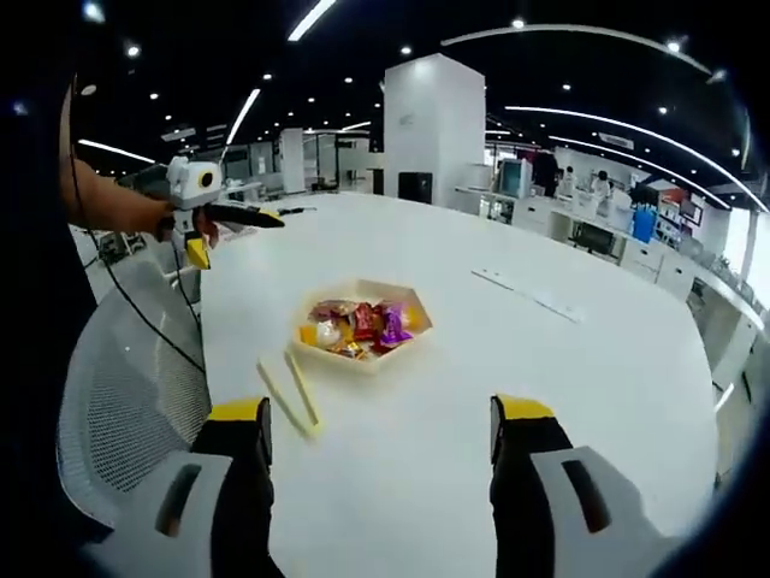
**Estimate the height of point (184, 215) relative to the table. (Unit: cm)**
20.8

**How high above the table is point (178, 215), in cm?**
21.1

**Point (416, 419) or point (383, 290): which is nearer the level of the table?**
point (416, 419)

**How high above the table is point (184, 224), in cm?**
19.7

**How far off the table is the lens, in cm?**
24.6

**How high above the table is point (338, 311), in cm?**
3.6

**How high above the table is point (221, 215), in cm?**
19.1

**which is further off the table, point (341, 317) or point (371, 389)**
point (341, 317)

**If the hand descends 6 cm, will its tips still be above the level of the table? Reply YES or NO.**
YES

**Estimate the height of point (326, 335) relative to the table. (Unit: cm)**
2.2

